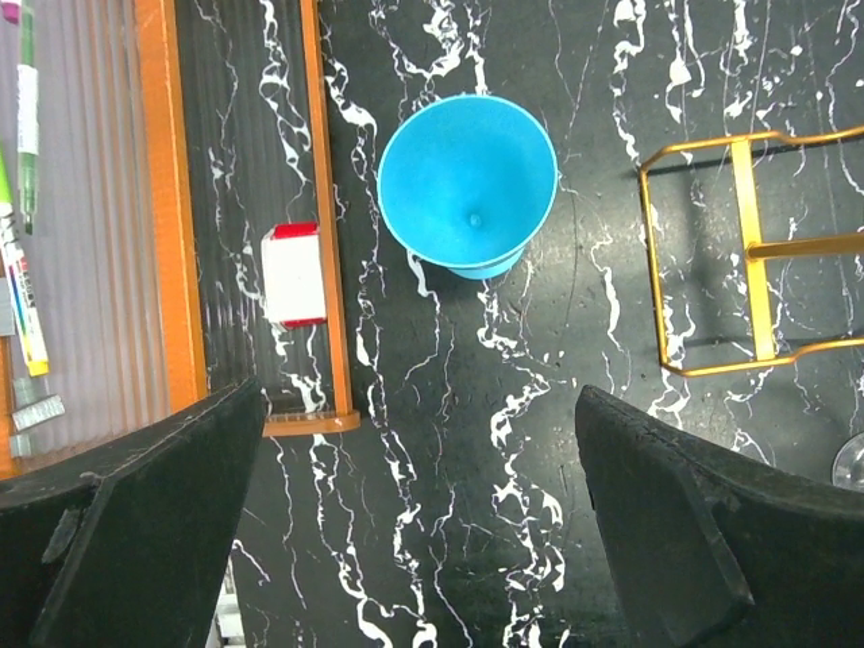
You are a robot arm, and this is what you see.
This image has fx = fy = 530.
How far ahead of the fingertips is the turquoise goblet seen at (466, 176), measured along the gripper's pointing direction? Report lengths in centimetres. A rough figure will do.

20 cm more.

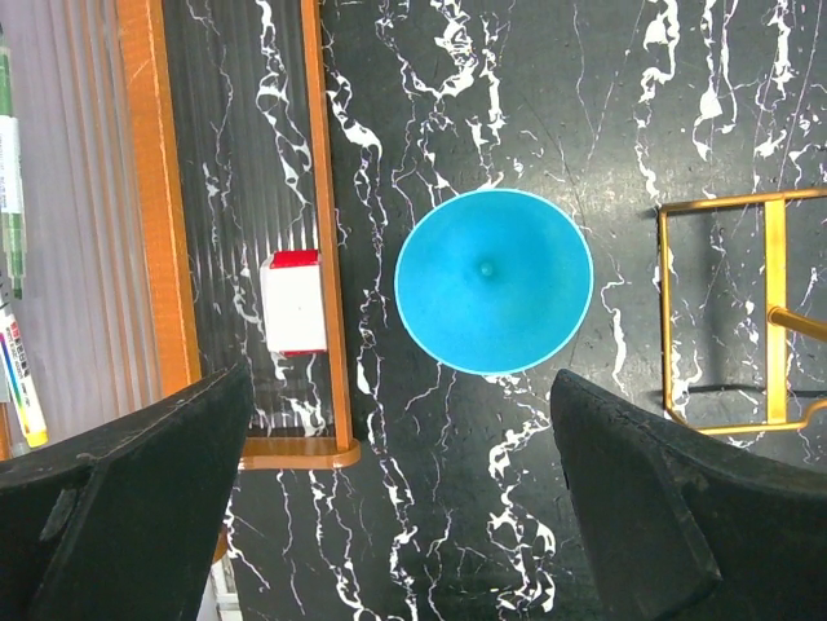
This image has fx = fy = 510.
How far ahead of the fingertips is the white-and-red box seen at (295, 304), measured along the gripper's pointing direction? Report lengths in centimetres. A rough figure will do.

17 cm more.

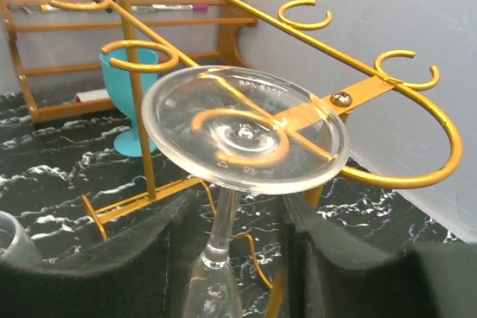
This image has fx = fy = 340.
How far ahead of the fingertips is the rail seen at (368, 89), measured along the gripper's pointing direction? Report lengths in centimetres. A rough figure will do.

5 cm more.

